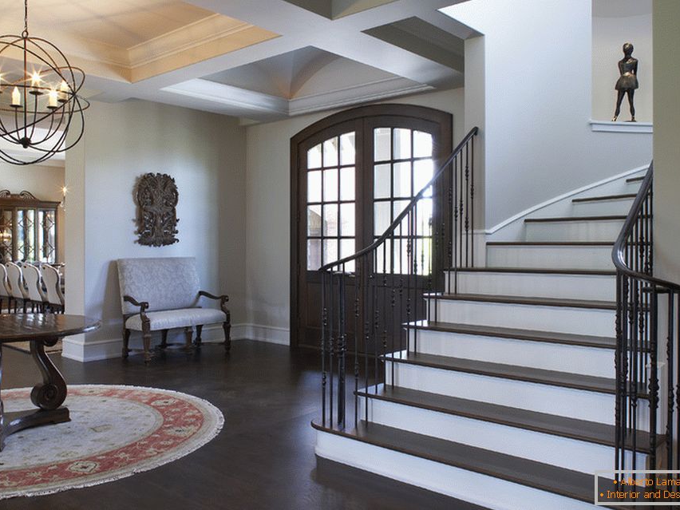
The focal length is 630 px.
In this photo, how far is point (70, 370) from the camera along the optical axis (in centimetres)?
609

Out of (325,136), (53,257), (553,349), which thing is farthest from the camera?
(53,257)

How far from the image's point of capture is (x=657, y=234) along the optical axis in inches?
126

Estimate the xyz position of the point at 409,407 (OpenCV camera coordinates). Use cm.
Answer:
(40, 87, 364)

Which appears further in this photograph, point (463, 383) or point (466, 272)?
point (466, 272)

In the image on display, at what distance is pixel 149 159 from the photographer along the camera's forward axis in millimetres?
7126

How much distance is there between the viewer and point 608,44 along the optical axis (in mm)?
7660

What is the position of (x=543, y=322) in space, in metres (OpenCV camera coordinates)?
(1.26, 0.41, 3.94)

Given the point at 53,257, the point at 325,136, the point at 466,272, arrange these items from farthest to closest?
1. the point at 53,257
2. the point at 325,136
3. the point at 466,272

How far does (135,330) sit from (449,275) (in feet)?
12.0

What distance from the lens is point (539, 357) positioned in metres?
3.67

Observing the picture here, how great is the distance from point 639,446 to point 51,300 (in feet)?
24.7

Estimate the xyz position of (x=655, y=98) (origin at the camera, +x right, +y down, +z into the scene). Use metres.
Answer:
(1.59, -0.79, 3.21)

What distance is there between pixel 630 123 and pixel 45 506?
18.3 feet

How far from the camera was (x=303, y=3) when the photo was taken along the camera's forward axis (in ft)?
13.6

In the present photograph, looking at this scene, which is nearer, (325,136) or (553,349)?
(553,349)

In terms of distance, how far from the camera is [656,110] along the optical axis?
321 centimetres

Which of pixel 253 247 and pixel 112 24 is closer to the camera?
pixel 112 24

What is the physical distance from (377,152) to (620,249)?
4.15m

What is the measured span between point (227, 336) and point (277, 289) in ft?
3.44

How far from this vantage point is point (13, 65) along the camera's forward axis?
5.30m

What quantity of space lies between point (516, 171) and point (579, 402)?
7.81ft

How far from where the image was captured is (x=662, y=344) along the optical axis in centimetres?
320
